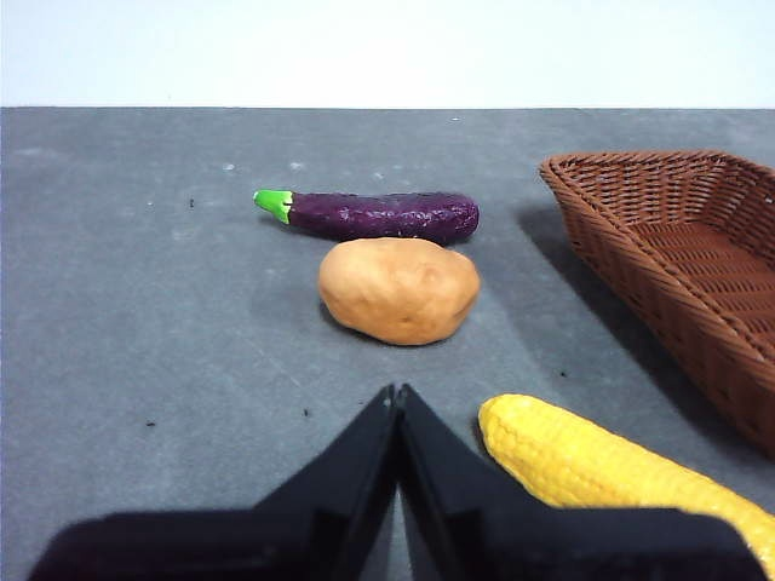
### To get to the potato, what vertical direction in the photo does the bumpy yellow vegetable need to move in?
up

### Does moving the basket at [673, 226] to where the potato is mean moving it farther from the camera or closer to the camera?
closer

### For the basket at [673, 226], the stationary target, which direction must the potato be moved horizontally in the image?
right

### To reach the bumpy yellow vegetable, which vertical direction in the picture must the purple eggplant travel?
down

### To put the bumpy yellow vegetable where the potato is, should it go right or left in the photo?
left

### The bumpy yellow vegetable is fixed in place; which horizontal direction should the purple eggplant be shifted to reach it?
right

